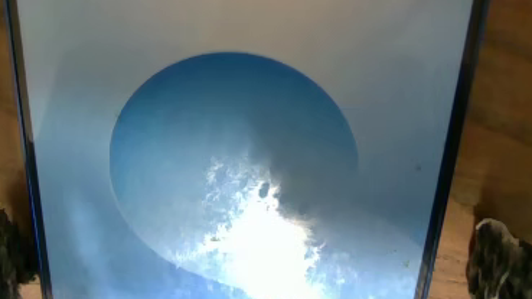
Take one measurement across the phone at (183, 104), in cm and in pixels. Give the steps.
Actual span ≈ 7.8 cm
Edges: (19, 104), (466, 104)
Span in the image = 466 − 19 = 447 px
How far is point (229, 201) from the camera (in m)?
0.086
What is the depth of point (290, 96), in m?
0.079
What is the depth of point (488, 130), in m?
0.087
